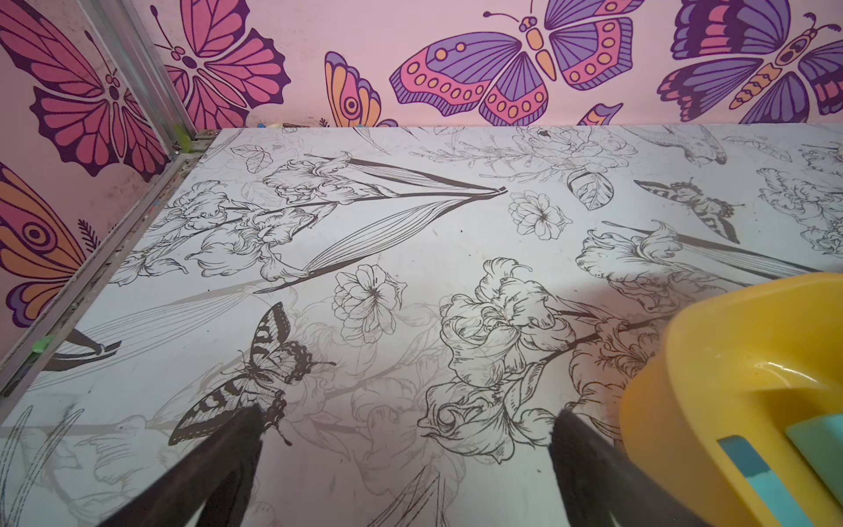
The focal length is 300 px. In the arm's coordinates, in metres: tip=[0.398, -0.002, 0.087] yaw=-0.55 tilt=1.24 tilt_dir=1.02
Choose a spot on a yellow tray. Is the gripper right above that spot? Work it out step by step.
Yellow tray: pixel (744, 374)
Going straight down, the gripper lands at: (413, 479)
Gap right in the image ≈ 0.205 m
Gap up in the image ≈ 0.048 m
Image right, in the arm's axes = (cos(yaw), sin(yaw)) = (cos(-0.55), sin(-0.55)) = (0.853, -0.523)
Image up, in the arm's axes = (-sin(yaw), cos(yaw)) = (0.523, 0.853)
Move = gap right × image right + gap up × image up = 0.205 × (0.853, -0.523) + 0.048 × (0.523, 0.853) = (0.200, -0.066) m
Target = tip + move = (0.398, -0.002) + (0.200, -0.066) = (0.598, -0.068) m
Distance to move = √(0.200² + (-0.066)²) = 0.211 m
Lined up (within 0.02 m)? 0.211 ≥ 0.02, so no
